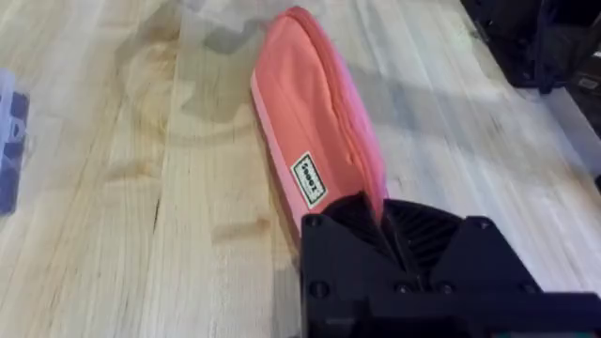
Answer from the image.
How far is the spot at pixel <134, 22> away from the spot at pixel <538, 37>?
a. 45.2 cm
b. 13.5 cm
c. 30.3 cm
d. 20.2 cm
a. 45.2 cm
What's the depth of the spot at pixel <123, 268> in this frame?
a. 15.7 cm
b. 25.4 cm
b. 25.4 cm
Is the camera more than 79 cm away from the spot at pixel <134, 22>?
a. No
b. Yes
a. No
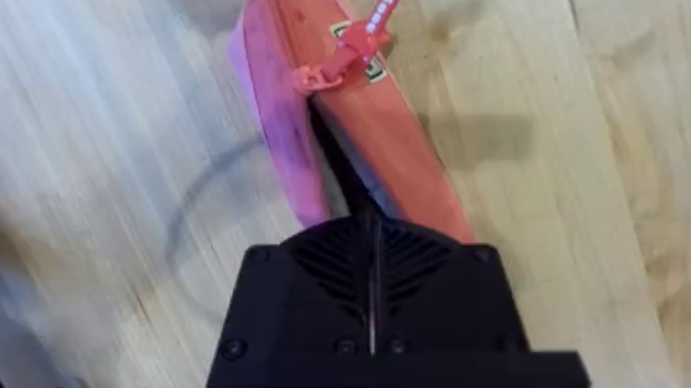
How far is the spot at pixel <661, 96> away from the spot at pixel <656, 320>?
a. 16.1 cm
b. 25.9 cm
a. 16.1 cm
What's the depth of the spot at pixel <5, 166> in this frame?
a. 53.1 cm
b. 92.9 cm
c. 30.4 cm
c. 30.4 cm
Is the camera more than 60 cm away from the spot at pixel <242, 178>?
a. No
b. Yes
a. No
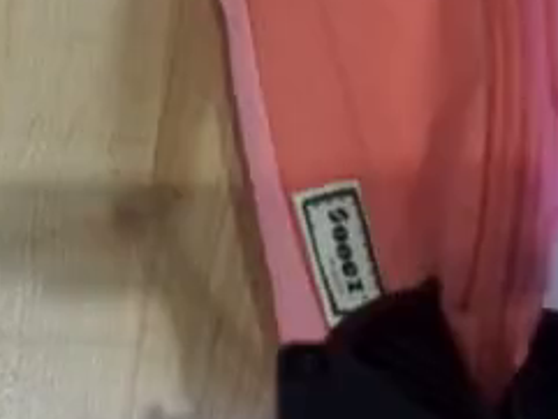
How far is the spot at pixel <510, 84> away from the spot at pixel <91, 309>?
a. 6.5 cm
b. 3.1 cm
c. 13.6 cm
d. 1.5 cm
c. 13.6 cm
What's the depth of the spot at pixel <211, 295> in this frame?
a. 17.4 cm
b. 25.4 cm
b. 25.4 cm
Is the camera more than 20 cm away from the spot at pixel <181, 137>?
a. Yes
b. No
a. Yes
